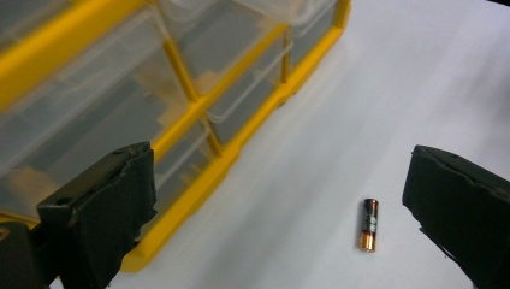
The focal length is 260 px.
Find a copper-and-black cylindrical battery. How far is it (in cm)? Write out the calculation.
Pixel: (371, 204)
Edge pixels: (367, 250), (370, 199)
Span in pixels = sqrt((370 - 367)**2 + (250 - 199)**2) = 51 px
Physical span ~ 4.9 cm
Distance = focal length * physical span / span in pixels = 260 * 4.9 / 51 = 25.0 cm
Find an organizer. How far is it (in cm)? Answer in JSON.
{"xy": [111, 102], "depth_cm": 13.7}
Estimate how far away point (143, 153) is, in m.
0.084
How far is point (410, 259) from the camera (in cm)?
24.0
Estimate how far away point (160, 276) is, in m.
0.249
